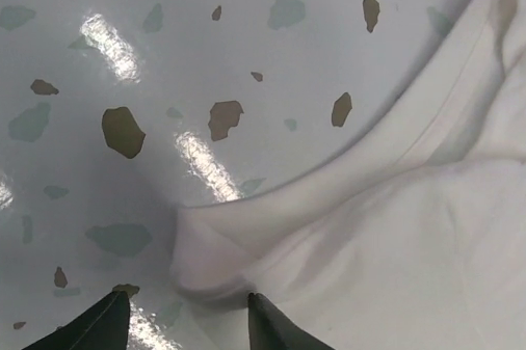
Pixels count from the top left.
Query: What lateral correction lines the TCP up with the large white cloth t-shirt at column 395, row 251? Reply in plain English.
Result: Around 3.4 inches right.
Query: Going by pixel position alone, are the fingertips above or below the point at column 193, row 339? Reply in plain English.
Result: The fingertips appear above the point at column 193, row 339 in the photo.
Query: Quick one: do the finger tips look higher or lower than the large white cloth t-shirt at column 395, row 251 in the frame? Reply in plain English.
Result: In the frame, the finger tips appear lower than the large white cloth t-shirt at column 395, row 251.
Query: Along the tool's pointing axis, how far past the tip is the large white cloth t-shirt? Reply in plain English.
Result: The large white cloth t-shirt is 1.1 inches ahead.
